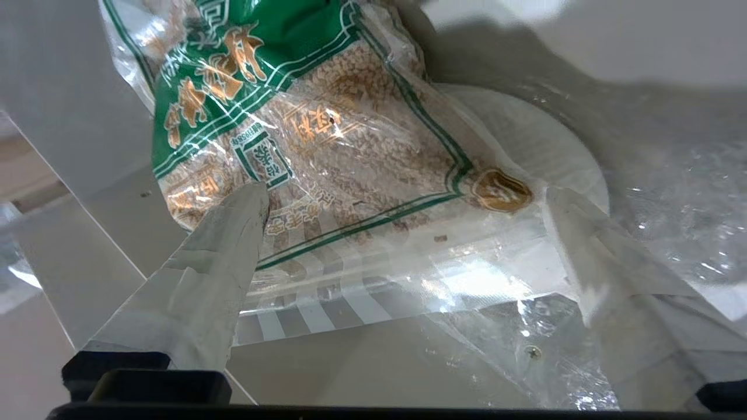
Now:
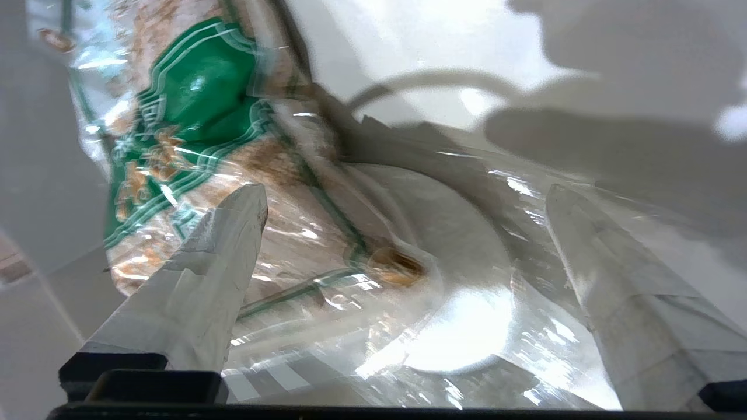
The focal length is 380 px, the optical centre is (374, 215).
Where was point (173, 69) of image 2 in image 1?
out of view
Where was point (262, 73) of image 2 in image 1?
out of view
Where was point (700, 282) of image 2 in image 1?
out of view
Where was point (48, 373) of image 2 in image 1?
[92, 287]
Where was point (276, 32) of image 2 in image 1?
out of view
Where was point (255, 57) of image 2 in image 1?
out of view
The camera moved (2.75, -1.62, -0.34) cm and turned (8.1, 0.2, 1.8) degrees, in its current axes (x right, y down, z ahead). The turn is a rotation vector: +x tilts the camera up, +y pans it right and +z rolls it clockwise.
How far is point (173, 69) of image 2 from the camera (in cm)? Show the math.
In image 1: out of view, so can't triangulate
Depth by eye ≈ 17.1 cm
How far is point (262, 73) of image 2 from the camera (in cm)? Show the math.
In image 1: out of view, so can't triangulate
Depth by eye ≈ 17.8 cm
